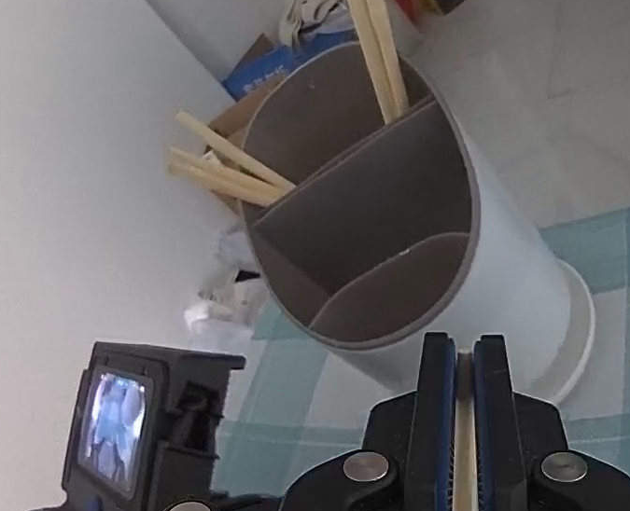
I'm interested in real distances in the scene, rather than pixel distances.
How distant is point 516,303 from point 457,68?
1419 mm

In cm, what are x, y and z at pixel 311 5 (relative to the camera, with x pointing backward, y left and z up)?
(-142.2, 3.3, 65.3)

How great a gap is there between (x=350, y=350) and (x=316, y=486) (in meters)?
0.15

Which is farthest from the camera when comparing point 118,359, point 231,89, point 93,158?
point 231,89

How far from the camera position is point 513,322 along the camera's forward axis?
0.23 meters

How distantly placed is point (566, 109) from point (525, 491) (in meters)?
1.16

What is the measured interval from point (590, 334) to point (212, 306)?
3.398 feet

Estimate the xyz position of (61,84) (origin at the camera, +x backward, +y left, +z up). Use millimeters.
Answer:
(-1148, 581, 350)

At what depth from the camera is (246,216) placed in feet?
0.89

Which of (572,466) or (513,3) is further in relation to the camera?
(513,3)

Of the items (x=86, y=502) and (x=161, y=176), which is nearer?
(x=86, y=502)

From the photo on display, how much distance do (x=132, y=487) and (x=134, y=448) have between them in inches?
0.60

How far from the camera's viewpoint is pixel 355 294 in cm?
24.4

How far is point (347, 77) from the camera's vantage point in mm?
260

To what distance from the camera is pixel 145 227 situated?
4.133 ft

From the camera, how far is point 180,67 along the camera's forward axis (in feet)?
4.52

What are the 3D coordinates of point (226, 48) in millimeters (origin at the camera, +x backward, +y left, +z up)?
(-1530, 268, 562)

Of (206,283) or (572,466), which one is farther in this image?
(206,283)

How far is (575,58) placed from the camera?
3.824 ft

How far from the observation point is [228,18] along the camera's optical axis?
60.99 inches

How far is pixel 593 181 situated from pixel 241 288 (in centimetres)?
76.9

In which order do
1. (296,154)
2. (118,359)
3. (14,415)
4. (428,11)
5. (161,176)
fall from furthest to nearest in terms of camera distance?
(428,11)
(161,176)
(14,415)
(296,154)
(118,359)

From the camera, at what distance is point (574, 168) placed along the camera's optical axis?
0.96 m
